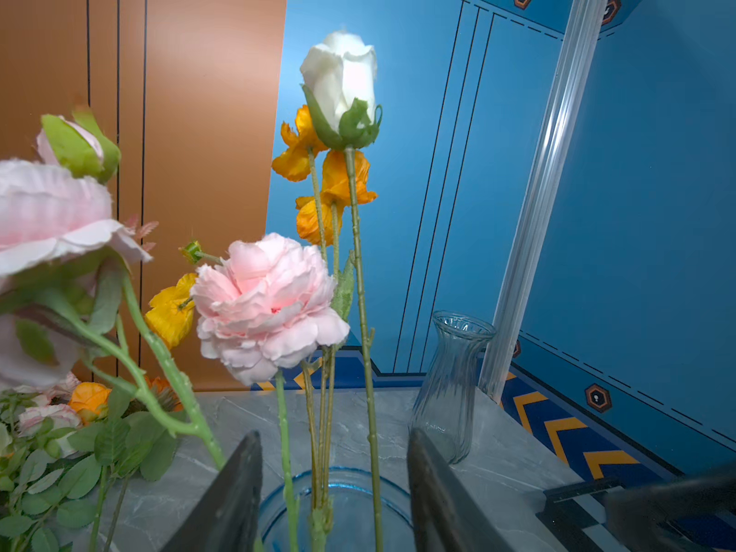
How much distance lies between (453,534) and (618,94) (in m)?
0.81

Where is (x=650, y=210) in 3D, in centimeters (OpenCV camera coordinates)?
(47.0, -10.3, 57.3)

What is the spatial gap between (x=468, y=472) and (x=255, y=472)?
0.53m

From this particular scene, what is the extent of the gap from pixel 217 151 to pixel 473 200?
0.53 m

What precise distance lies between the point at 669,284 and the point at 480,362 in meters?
0.40

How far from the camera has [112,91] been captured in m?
0.43

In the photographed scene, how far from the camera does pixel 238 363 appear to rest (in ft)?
0.45

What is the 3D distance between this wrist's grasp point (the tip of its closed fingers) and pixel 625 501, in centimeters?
12.0

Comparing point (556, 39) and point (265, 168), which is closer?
point (265, 168)

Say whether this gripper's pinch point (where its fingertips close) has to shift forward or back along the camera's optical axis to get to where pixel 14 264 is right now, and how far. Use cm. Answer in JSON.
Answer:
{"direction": "back", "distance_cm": 2.2}

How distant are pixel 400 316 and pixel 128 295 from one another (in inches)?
24.62

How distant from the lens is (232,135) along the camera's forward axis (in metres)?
0.50

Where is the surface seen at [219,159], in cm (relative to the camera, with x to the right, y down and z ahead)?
(-25.6, -18.6, 50.1)

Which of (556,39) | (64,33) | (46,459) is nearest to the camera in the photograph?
(46,459)

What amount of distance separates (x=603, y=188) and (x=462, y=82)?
332 mm

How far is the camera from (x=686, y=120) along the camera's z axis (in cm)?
54.0

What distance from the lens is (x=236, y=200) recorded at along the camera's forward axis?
52.7cm

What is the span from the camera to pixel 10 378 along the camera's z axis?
0.299ft

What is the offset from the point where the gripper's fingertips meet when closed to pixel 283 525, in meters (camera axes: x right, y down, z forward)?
(-0.032, 0.069, 0.060)

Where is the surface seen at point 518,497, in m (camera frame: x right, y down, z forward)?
(0.222, 0.309, 0.496)

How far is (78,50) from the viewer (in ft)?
1.31

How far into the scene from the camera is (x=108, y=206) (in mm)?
104

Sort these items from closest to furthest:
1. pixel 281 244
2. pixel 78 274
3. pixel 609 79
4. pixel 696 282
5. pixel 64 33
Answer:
pixel 78 274 < pixel 281 244 < pixel 64 33 < pixel 696 282 < pixel 609 79

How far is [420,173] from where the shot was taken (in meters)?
0.65

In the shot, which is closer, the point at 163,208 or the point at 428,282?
the point at 163,208

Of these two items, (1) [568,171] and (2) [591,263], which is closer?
(2) [591,263]

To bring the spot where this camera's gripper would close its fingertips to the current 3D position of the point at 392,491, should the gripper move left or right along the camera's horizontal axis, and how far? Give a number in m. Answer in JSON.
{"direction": "right", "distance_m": 0.024}
